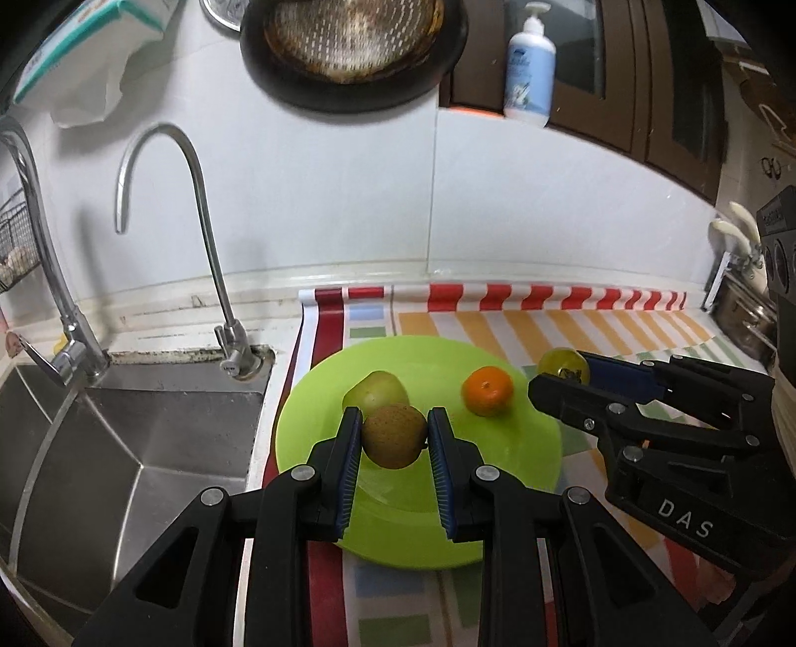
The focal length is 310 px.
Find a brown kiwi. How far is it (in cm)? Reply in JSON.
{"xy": [396, 430], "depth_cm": 10.6}
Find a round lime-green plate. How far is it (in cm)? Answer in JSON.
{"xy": [393, 529], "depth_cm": 16.2}
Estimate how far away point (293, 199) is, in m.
0.304
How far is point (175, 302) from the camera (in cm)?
34.2
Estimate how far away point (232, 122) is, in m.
0.234
